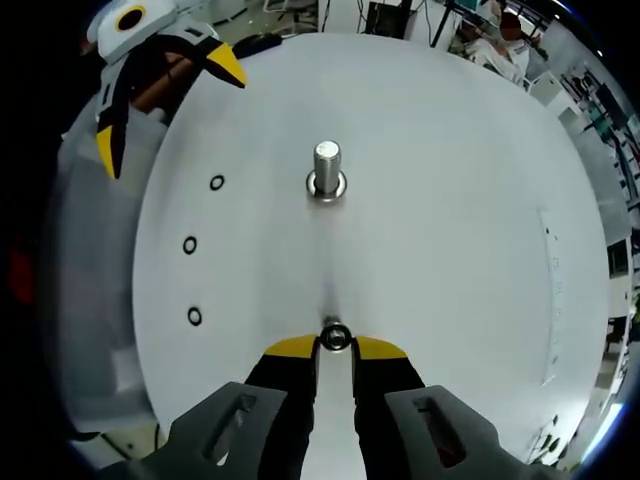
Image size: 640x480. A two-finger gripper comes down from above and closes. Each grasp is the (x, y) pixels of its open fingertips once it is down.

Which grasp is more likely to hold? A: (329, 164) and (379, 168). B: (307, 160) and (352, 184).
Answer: B

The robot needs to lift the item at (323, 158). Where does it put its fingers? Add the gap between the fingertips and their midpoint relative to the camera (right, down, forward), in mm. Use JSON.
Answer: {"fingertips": [[301, 173], [353, 173]], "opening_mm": 41, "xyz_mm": [0, -56, 161]}

